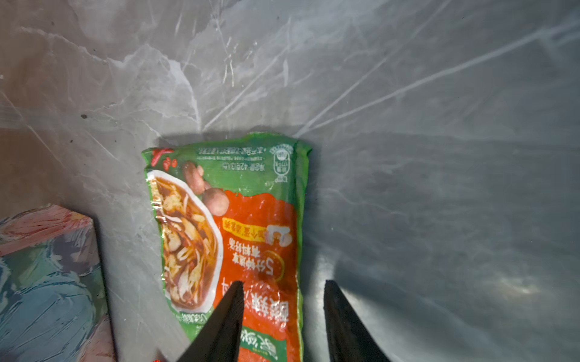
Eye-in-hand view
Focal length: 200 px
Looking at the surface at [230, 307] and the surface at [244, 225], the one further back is the surface at [244, 225].
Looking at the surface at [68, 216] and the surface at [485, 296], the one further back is the surface at [68, 216].
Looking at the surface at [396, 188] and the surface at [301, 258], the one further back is the surface at [301, 258].
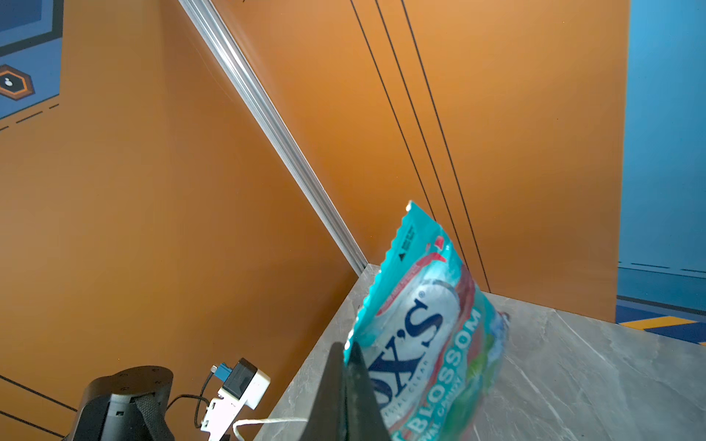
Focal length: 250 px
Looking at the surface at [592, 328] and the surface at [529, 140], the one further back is the surface at [592, 328].
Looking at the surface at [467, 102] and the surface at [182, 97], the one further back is the surface at [182, 97].
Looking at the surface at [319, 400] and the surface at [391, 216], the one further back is the surface at [391, 216].
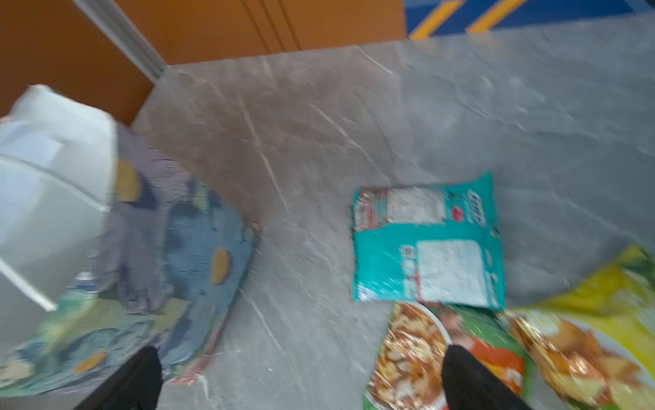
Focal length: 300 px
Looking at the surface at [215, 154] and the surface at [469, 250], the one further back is the surface at [215, 154].
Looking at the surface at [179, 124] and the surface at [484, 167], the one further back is the surface at [179, 124].
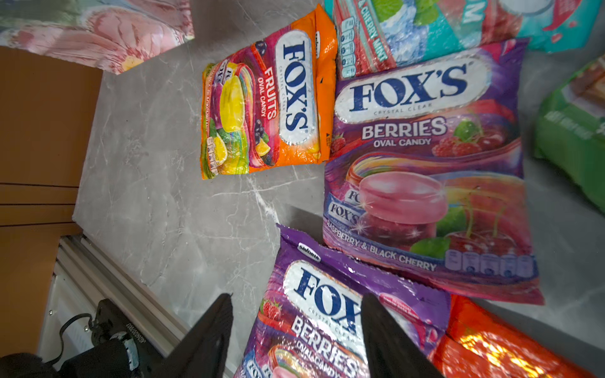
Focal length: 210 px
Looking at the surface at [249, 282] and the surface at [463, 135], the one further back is the surface at [249, 282].
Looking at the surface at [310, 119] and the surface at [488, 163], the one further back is the surface at [310, 119].
